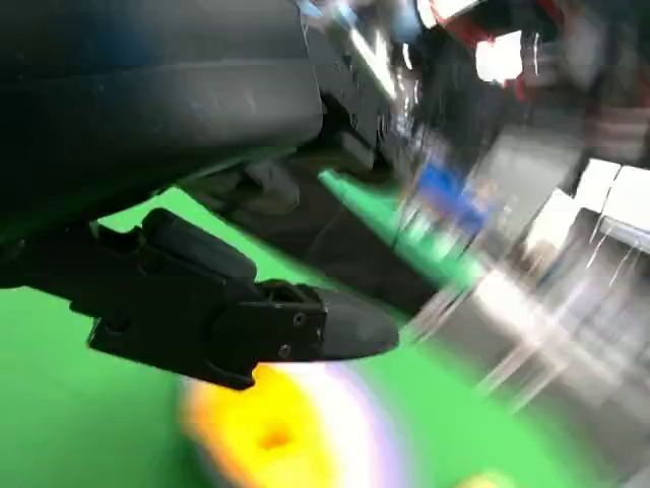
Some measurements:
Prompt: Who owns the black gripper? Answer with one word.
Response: Unknown

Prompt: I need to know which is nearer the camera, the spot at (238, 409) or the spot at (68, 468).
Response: spot at (68, 468)

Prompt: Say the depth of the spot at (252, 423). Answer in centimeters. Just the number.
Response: 28.0

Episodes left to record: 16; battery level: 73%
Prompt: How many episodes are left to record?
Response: 16 episodes

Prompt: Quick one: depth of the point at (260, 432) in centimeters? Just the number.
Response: 27.9

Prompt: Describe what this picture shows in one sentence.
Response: A blurry view shows a black robot gripper over a bright green surface, with a round yellow-orange and white object below it and an indoor room in the background.

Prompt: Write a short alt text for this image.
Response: Black gripper above a green surface, blurred

